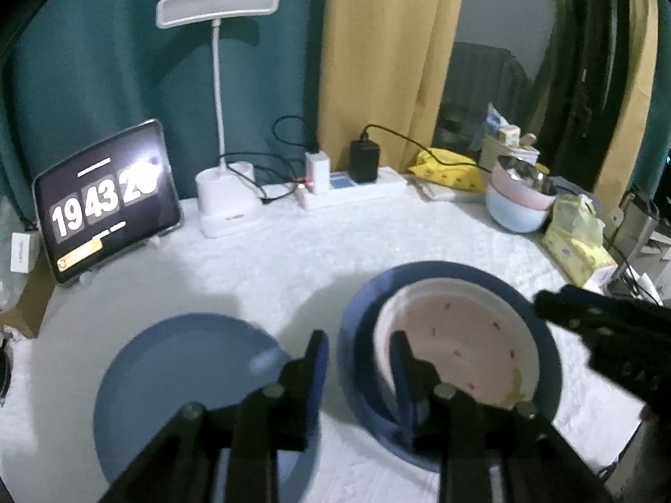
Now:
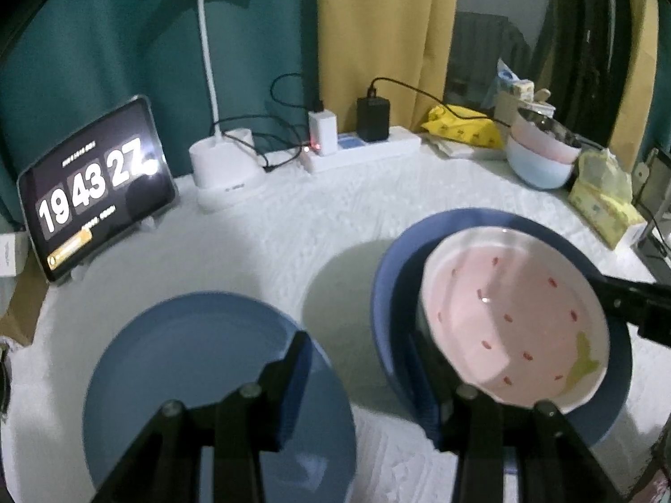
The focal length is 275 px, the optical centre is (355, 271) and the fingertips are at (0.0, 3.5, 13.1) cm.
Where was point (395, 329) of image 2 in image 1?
[357, 357]
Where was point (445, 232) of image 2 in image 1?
[407, 280]
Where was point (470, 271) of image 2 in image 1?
[426, 313]
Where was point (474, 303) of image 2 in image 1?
[428, 339]
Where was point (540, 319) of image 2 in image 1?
[482, 356]
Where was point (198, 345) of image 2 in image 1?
[198, 359]
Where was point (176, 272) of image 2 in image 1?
[179, 291]
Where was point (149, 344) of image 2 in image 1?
[155, 355]
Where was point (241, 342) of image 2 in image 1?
[235, 359]
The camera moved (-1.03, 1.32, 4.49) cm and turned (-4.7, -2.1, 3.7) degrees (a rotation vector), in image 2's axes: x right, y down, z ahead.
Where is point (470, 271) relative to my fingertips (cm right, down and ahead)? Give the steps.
In image 1: (426, 313)
Lens distortion: too large to triangulate
Depth ≈ 16.8 cm
Right of the camera ≈ 7.5 cm
Down from the camera ≈ 0.0 cm
Offset = (right, down, depth) − fingertips = (7.5, 0.0, 16.8) − (0.0, 3.5, 13.1) = (7.5, -3.5, 3.7) cm
Would closing now pinch that exact spot? no
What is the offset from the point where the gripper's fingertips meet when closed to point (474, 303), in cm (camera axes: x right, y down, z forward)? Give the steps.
In image 1: (428, 339)
Lens distortion: too large to triangulate
Depth ≈ 17.7 cm
Right of the camera ≈ 8.2 cm
Down from the camera ≈ 2.2 cm
Offset = (right, down, depth) − fingertips = (8.2, 2.2, 17.7) − (0.0, 3.5, 13.1) = (8.2, -1.3, 4.6) cm
Would closing now pinch that exact spot? no
